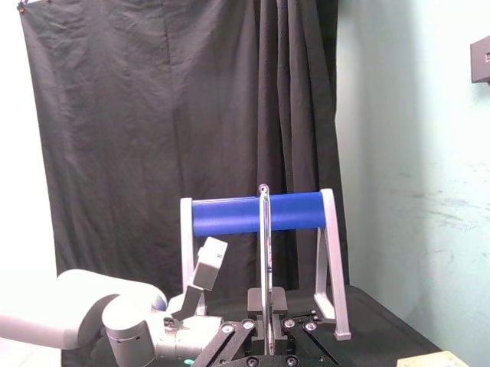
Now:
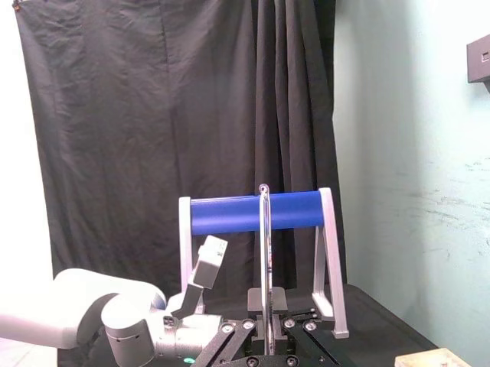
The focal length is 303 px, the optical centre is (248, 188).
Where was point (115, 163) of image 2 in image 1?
[119, 164]
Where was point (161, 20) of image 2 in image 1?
[163, 21]
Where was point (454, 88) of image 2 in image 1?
[457, 88]
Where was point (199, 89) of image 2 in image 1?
[202, 90]
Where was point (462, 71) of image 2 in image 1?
[465, 71]
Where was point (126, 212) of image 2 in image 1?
[129, 213]
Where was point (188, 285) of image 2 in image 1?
[188, 287]
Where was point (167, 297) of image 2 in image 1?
[168, 299]
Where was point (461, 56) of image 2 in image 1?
[464, 56]
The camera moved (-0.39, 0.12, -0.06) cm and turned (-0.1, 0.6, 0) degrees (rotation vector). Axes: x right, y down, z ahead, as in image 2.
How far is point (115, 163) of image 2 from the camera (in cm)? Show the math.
Same point in image 1: (119, 164)
Lens distortion: small
With the camera's turn undone = (119, 164) rotated by (0.1, -0.6, 0) degrees = (115, 163)
Shift in x = 115 - 115 = 0 px, too small to triangulate
Depth by eye ~ 135.3 cm
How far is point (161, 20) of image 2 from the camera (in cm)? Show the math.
Same point in image 1: (163, 21)
Lens distortion: small
With the camera's turn undone = (163, 21) rotated by (0.1, -0.6, 0) degrees = (159, 20)
Shift in x = 159 - 161 = -2 px, too small to triangulate
Depth by eye ~ 126.5 cm
